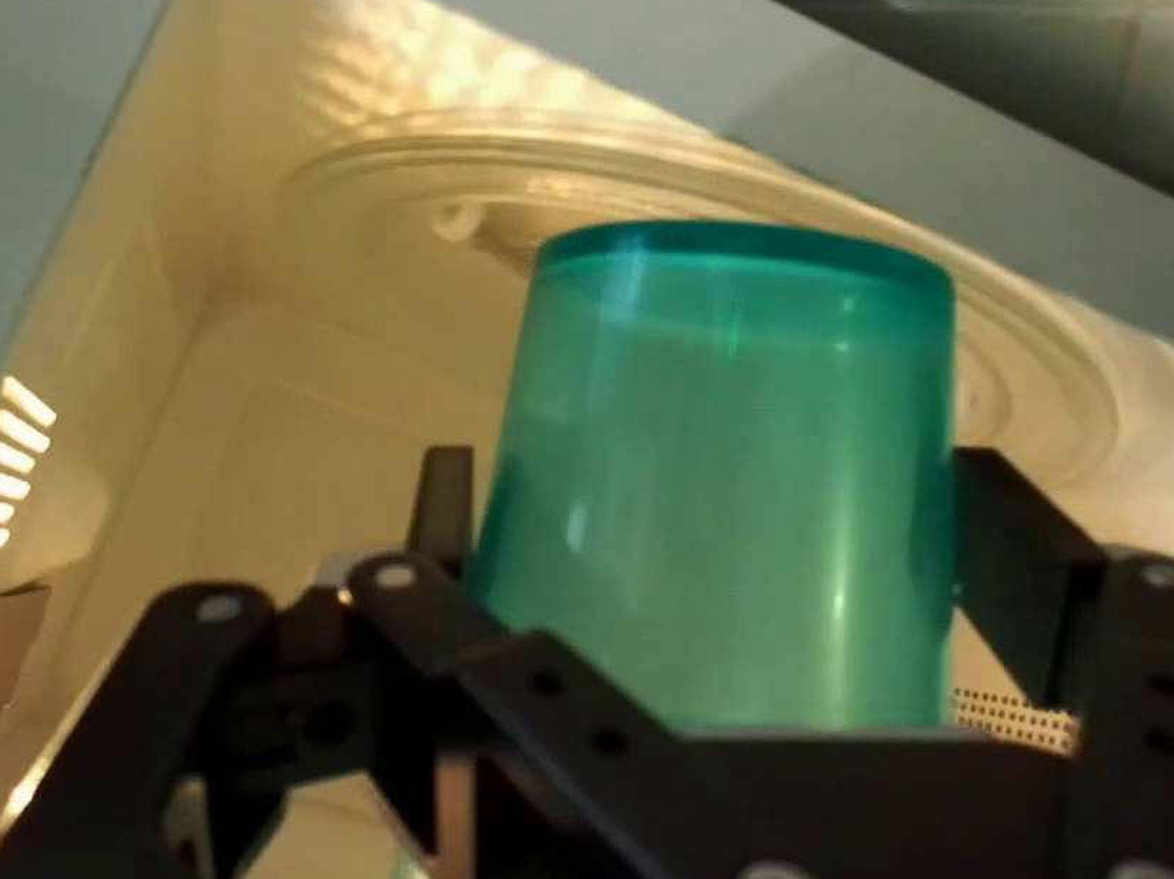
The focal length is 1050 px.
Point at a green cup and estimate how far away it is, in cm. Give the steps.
Pixel: (715, 495)
Edge pixels: (497, 471), (953, 480)
Apparent span = sqrt((953 - 497)**2 + (480 - 471)**2) = 456 px
Physical span ~ 6.7 cm
Distance = focal length * physical span / apparent span = 1050 * 6.7 / 456 = 15.4 cm
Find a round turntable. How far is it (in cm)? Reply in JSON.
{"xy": [392, 170], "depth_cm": 24.8}
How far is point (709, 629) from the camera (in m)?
0.140
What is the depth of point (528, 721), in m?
0.089
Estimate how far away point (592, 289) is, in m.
0.160
